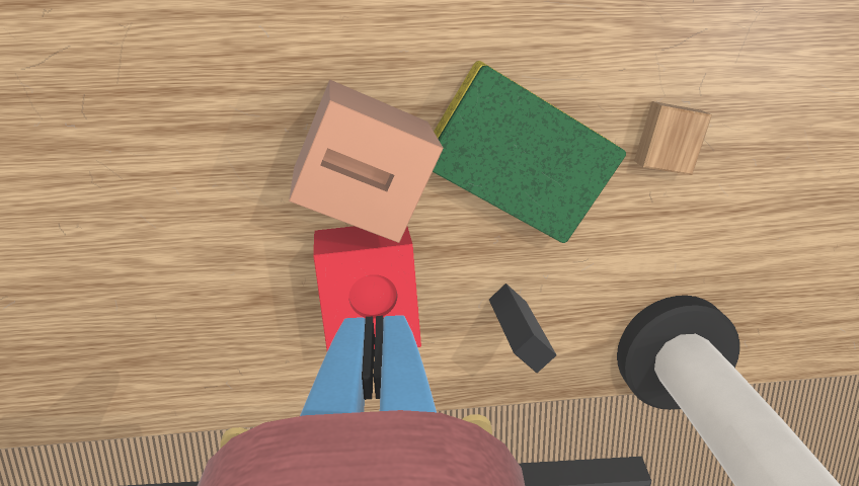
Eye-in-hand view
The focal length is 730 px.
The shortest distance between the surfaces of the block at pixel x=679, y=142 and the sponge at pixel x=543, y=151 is 1.8 cm.
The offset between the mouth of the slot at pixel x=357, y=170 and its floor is 1.3 cm.
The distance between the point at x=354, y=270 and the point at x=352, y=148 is 8.9 cm.
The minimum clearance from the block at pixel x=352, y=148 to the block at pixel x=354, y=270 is 1.2 cm.
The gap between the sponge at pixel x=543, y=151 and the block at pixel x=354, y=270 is 4.3 cm.
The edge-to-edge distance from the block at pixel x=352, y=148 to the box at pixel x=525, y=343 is 10.2 cm.
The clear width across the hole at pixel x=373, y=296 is 3.1 cm.
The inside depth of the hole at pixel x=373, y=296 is 0.5 cm.
